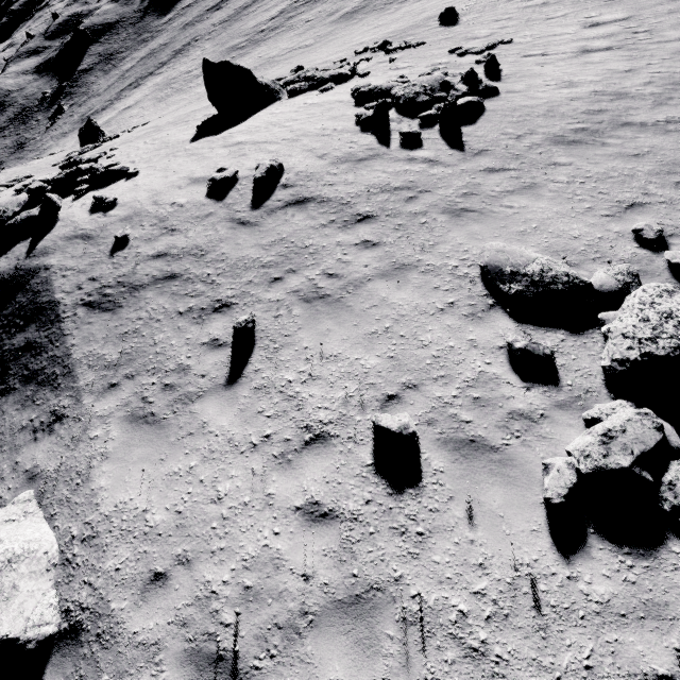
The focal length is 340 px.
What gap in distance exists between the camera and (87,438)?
21.5 feet

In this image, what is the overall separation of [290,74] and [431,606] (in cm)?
2577

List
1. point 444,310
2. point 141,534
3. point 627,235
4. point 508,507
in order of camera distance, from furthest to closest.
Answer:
point 627,235
point 444,310
point 141,534
point 508,507

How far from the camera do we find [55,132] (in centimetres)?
7319

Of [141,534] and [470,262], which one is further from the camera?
[470,262]

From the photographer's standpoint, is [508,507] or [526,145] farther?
[526,145]

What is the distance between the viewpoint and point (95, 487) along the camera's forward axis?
5.84 metres

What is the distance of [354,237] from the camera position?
8398 mm

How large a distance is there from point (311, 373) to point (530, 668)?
4.71m

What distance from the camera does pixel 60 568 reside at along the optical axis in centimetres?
525

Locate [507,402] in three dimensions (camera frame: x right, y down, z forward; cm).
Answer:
(261, 97, 530)

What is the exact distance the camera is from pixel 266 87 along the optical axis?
1714 cm

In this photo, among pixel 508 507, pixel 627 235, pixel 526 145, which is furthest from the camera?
pixel 526 145

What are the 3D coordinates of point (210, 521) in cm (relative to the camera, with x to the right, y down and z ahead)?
(-192, 269, 505)

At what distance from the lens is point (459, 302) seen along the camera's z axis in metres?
6.63

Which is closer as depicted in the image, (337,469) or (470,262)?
(337,469)

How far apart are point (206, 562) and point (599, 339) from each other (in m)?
7.06

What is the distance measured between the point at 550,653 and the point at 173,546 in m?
4.87

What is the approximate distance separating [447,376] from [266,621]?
13.9ft

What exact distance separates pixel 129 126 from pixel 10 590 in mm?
47426

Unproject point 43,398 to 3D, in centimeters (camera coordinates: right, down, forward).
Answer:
(-677, 134, 775)

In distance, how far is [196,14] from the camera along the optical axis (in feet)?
244

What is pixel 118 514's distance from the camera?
213 inches
